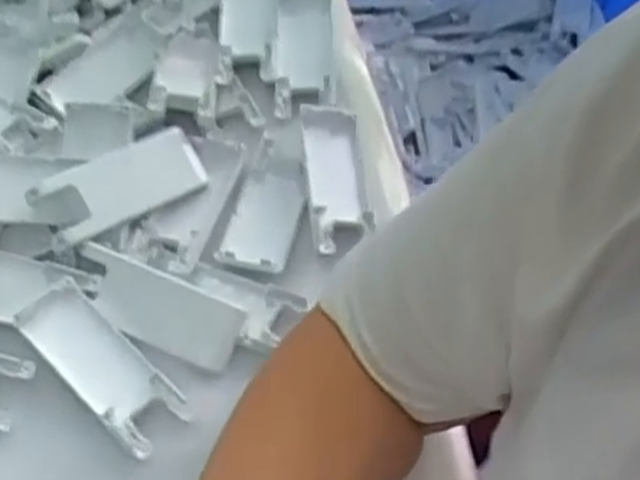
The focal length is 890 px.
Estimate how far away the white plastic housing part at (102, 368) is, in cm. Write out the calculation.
Opposite edges: (21, 309), (151, 452)
Actual size ≈ 10.3 cm
Size in pixels = √((151 - 21)² + (452 - 309)²) = 193 px
Distance = focal length × actual size / size in pixels = 890 × 10.3 / 193 = 47.5 cm
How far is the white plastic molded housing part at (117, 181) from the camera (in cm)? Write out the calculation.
Opposite edges: (34, 208), (190, 144)
Actual size ≈ 9.8 cm
Size in pixels = √((190 - 34)² + (208 - 144)²) = 169 px
Distance = focal length × actual size / size in pixels = 890 × 9.8 / 169 = 51.6 cm
